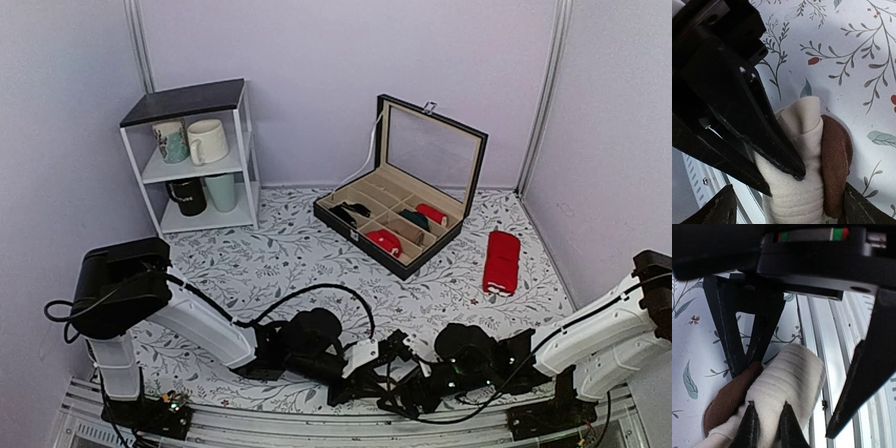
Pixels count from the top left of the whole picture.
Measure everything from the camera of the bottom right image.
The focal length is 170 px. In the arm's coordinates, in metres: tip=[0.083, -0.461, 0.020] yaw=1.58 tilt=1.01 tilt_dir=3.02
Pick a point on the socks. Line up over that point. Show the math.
Socks: pixel (786, 376)
Where the gripper would land: (763, 413)
Error right in the image ≈ 0.006 m
Error up in the image ≈ 0.020 m
Image right, in the arm's axes = (cos(yaw), sin(yaw)) = (cos(1.58), sin(1.58)) = (-0.009, 1.000)
Image up, in the arm's axes = (-sin(yaw), cos(yaw)) = (-1.000, -0.009)
Move = error right × image right + error up × image up = 0.006 × (-0.009, 1.000) + 0.020 × (-1.000, -0.009) = (-0.020, 0.006) m
New position = tip + move = (0.083, -0.461) + (-0.020, 0.006) = (0.063, -0.455) m
Length of the move = √((-0.020)² + 0.006²) = 0.021 m
Lined up to begin with (within 0.02 m)? 0.021 ≥ 0.02, so no
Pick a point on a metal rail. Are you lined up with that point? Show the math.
Metal rail: pixel (820, 333)
Where the gripper would land: (763, 413)
Error right in the image ≈ 0.058 m
Error up in the image ≈ 0.075 m
Image right, in the arm's axes = (cos(yaw), sin(yaw)) = (cos(1.58), sin(1.58)) = (-0.009, 1.000)
Image up, in the arm's axes = (-sin(yaw), cos(yaw)) = (-1.000, -0.009)
Move = error right × image right + error up × image up = 0.058 × (-0.009, 1.000) + 0.075 × (-1.000, -0.009) = (-0.076, 0.057) m
New position = tip + move = (0.083, -0.461) + (-0.076, 0.057) = (0.007, -0.404) m
Length of the move = √((-0.076)² + 0.057²) = 0.095 m
Lined up (within 0.02 m)? 0.095 ≥ 0.02, so no
